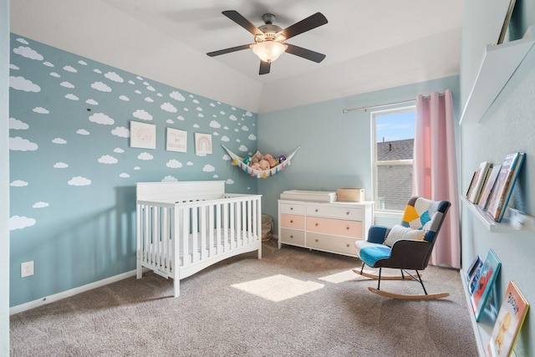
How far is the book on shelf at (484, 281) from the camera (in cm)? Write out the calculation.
Endpoints: (496, 255), (473, 313)
Physical size ≈ 32.7 cm
Size in the image = √((496 - 473)² + (313 - 255)²) = 62 px
Focal length ≈ 240 px
Depth = focal length × physical size / size in the image = 240 × 32.7 / 62 = 126.6 cm
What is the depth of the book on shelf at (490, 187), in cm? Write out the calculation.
Endpoints: (497, 164), (480, 208)
Physical size ≈ 20.0 cm
Size in the image = √((497 - 480)² + (208 - 164)²) = 47 px
Depth = focal length × physical size / size in the image = 240 × 20.0 / 47 = 102.1 cm
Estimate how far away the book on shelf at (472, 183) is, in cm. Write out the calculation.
Endpoints: (476, 171), (466, 198)
Physical size ≈ 17.5 cm
Size in the image = √((476 - 466)² + (198 - 171)²) = 29 px
Depth = focal length × physical size / size in the image = 240 × 17.5 / 29 = 144.8 cm
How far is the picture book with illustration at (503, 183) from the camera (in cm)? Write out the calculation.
Endpoints: (517, 152), (493, 220)
Physical size ≈ 23.3 cm
Size in the image = √((517 - 493)² + (220 - 152)²) = 72 px
Depth = focal length × physical size / size in the image = 240 × 23.3 / 72 = 77.7 cm
